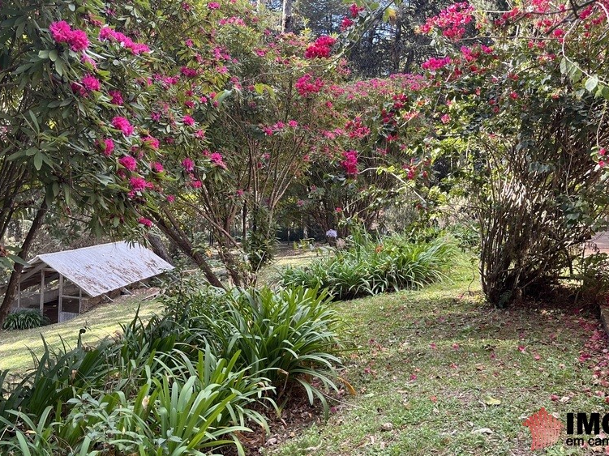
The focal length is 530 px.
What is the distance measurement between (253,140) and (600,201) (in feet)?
14.8

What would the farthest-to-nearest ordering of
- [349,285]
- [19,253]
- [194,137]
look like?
1. [349,285]
2. [194,137]
3. [19,253]

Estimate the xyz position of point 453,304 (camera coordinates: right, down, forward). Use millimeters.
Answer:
(1575, 814, 5609)

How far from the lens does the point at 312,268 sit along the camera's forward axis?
753cm

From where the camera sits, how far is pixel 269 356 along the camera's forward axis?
3.85 m

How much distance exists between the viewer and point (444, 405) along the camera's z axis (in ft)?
10.7

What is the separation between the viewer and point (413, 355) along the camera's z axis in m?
4.27

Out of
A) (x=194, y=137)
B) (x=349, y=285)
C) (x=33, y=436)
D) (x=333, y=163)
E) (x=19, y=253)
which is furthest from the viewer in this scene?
(x=333, y=163)

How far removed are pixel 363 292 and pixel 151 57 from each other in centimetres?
448

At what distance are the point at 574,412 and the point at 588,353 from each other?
3.39 feet

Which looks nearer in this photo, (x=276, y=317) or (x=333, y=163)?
(x=276, y=317)

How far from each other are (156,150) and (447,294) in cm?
410

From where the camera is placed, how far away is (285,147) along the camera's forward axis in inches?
309

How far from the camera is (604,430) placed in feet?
8.76

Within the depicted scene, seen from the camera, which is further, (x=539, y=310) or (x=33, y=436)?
(x=539, y=310)

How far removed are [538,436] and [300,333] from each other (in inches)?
72.2

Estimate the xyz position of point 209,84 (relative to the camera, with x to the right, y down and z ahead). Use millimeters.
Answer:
(-883, -1335, 4900)

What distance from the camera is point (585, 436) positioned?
2.65 m

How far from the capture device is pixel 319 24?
2455cm

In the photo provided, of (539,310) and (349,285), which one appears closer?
(539,310)

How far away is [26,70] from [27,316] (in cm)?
1059

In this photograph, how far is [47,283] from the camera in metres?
12.7

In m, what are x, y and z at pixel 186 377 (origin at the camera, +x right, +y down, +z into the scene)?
(-0.80, 1.01, 3.55)
